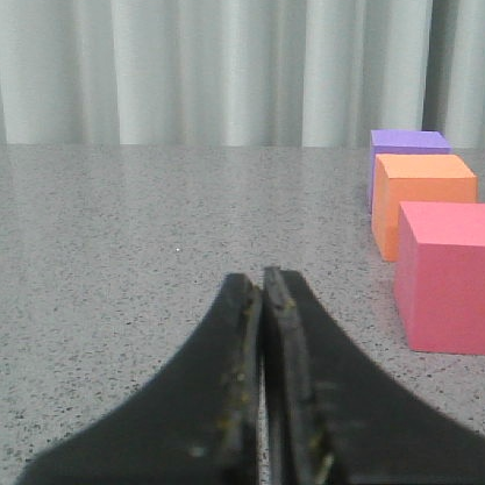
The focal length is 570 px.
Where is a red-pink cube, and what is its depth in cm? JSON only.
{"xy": [470, 266], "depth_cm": 27.8}
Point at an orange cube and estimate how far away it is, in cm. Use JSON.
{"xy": [439, 177], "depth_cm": 37.7}
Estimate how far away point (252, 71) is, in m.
0.700
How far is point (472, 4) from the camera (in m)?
0.658
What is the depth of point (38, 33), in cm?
69.2
